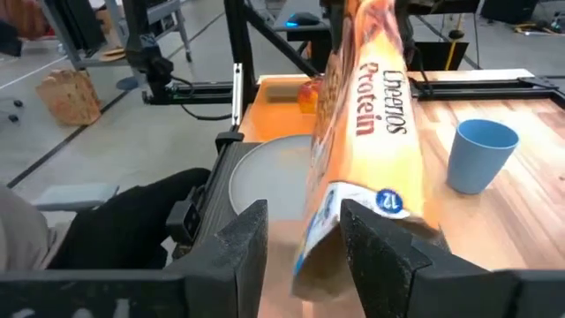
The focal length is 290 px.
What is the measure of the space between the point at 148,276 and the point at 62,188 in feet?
3.72

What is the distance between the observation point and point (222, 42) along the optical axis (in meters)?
3.93

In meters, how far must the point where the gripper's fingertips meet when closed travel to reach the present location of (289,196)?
0.37

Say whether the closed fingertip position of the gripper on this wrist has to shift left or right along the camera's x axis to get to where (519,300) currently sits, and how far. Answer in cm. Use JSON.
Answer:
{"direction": "right", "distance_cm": 2.0}

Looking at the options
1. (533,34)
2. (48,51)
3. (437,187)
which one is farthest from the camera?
(48,51)

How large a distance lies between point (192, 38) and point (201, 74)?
1308 mm

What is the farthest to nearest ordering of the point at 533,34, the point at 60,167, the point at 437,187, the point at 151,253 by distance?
the point at 533,34
the point at 60,167
the point at 151,253
the point at 437,187

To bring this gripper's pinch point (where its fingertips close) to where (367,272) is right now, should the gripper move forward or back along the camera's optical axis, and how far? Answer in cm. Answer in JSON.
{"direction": "back", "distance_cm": 2.9}

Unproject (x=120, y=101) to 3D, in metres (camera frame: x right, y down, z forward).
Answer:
(-1.574, -0.591, 2.799)

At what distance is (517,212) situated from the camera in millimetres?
424

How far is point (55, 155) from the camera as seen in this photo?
84.06 inches

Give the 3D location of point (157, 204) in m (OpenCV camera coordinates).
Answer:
(-0.348, 0.124, 0.808)

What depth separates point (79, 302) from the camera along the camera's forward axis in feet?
0.11

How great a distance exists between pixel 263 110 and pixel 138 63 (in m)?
0.33

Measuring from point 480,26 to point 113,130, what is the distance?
443.6cm

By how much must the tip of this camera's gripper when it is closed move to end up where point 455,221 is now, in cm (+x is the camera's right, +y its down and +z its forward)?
(25.0, 7.1, 31.1)

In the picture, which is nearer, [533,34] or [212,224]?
[212,224]

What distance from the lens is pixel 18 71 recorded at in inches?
134.53

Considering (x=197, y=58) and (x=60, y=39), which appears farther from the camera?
(x=197, y=58)

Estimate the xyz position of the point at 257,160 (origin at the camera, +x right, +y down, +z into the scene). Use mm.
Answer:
(-43, -1, 543)

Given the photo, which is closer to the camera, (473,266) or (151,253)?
(473,266)

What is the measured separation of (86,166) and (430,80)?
2.18 metres

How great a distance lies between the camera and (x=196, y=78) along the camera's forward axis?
304.2 centimetres

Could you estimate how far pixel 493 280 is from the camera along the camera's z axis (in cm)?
3.9

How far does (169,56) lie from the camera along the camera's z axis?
11.691 feet

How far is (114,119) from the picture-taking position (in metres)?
2.50

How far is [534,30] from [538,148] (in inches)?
161.87
